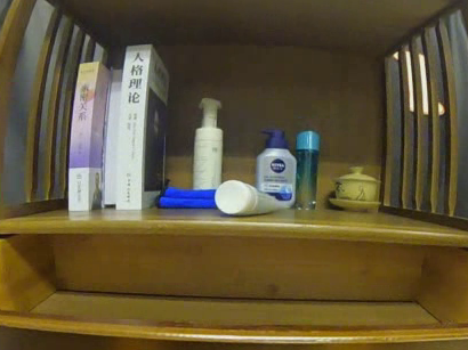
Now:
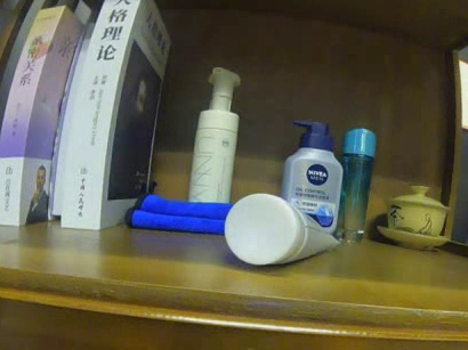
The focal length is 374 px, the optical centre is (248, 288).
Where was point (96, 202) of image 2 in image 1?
[138, 193]
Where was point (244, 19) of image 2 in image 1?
[220, 51]
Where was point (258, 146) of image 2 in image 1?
[237, 148]
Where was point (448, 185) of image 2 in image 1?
[384, 160]
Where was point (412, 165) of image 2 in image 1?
[357, 147]
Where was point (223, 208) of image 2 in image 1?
[214, 192]
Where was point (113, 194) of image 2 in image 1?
[146, 188]
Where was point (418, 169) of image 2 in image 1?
[362, 149]
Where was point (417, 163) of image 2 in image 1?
[361, 145]
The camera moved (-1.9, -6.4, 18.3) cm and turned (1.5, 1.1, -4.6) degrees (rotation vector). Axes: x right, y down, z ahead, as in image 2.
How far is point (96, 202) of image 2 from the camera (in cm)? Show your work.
Match in image 1: (138, 193)
Lens distortion: too large to triangulate
Estimated depth ~ 26.7 cm
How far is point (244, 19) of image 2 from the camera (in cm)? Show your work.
Match in image 1: (220, 51)
Lens distortion: too large to triangulate
Estimated depth ~ 39.1 cm
